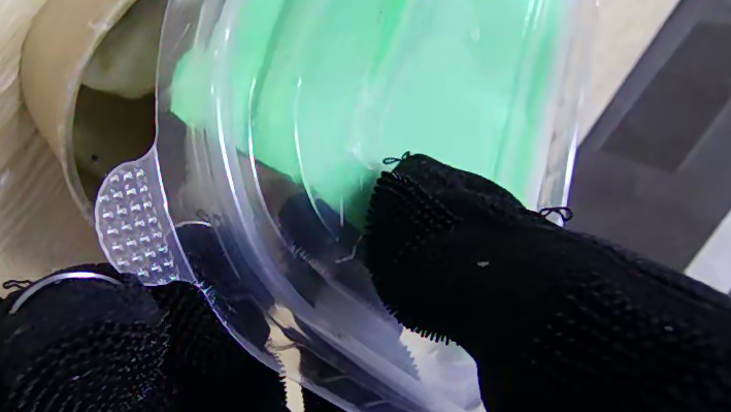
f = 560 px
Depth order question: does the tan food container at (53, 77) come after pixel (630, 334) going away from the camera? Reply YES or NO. YES
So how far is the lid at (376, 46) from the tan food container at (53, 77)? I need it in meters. 0.073 meters
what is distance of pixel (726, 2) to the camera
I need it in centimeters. 45.0 centimeters
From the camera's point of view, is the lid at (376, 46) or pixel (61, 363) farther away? the lid at (376, 46)
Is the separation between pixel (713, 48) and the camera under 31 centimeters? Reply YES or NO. NO
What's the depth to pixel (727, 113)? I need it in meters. 0.407 meters
